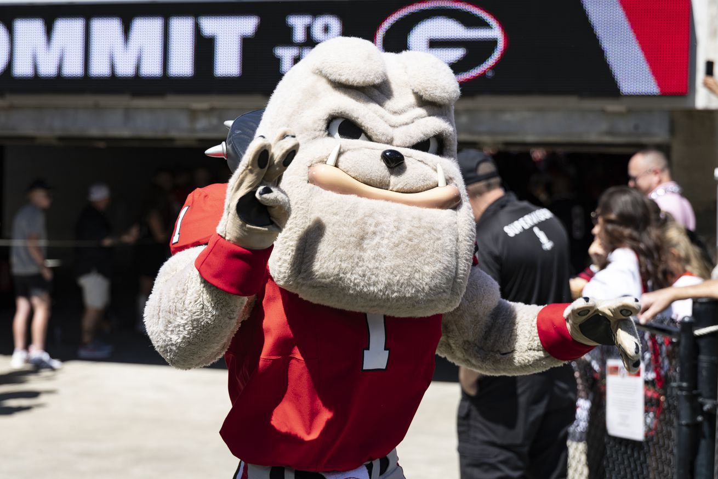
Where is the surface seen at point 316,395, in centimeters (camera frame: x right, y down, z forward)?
(-11, 39, 209)

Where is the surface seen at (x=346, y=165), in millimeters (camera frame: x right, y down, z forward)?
(-30, -179, 2020)

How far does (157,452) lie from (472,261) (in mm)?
4053

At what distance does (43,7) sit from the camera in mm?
7152

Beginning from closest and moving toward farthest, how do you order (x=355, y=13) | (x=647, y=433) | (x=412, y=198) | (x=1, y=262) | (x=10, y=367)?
(x=412, y=198)
(x=647, y=433)
(x=355, y=13)
(x=10, y=367)
(x=1, y=262)

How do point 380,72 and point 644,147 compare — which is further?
point 644,147

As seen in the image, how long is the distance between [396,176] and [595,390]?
8.70ft

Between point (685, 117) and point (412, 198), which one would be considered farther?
point (685, 117)

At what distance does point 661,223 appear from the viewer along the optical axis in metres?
4.32

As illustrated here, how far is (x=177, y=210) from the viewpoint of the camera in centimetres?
1005

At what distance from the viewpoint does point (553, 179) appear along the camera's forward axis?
9.00 m

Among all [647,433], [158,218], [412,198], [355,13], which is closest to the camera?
[412,198]

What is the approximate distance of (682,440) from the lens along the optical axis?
126 inches

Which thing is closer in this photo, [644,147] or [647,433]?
[647,433]

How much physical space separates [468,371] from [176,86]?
445 centimetres

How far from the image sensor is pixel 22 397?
6.93 meters

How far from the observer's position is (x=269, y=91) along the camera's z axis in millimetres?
6918

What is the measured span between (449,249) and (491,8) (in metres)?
4.93

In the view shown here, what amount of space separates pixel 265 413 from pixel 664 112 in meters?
5.76

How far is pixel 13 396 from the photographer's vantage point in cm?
696

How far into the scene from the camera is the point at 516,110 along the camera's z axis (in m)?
6.89

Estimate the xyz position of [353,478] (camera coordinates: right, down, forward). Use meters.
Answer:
(-0.01, 0.62, 2.14)

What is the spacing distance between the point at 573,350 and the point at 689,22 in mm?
5004
